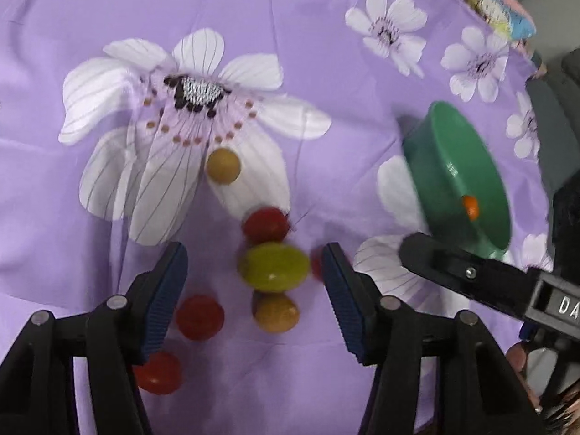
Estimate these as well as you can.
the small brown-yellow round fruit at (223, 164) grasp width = 2.5 cm
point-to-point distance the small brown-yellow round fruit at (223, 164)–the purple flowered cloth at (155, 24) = 19.3 cm
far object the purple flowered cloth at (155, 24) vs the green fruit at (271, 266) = the purple flowered cloth
